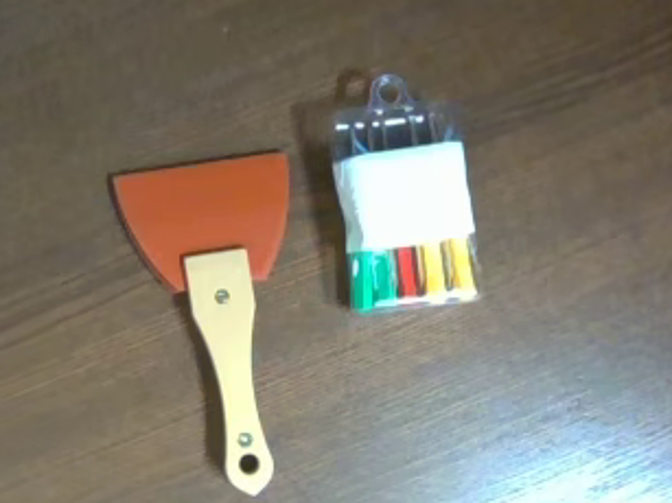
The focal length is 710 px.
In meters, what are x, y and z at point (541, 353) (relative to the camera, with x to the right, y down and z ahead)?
(0.111, 0.057, 0.422)

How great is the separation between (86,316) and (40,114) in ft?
0.393

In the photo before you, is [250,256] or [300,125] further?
[300,125]

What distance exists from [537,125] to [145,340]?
25.6cm

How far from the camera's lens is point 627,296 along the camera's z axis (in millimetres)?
437

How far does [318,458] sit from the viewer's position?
15.28 inches

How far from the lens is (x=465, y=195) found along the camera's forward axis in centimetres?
39.8

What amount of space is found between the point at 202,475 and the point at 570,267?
236 millimetres

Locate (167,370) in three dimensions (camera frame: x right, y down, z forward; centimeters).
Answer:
(-9.2, 6.5, 37.9)

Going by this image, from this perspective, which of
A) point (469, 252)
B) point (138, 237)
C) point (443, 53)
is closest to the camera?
point (138, 237)

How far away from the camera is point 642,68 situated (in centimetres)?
46.1

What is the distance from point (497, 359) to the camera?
1.367 ft

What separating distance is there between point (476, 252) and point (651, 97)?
0.471ft

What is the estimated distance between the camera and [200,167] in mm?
394

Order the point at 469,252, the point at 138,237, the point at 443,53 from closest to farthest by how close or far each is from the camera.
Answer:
the point at 138,237 → the point at 469,252 → the point at 443,53

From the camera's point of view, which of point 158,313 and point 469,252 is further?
point 469,252

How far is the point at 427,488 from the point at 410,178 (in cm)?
16.8

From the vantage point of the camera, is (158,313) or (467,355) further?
(467,355)

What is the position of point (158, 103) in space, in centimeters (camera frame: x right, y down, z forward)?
(-10.2, -8.5, 40.1)

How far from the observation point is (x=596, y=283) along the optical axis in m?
0.435

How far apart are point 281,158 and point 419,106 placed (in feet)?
0.263

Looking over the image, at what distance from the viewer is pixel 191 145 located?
40.1 cm

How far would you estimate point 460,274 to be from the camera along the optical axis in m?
0.404
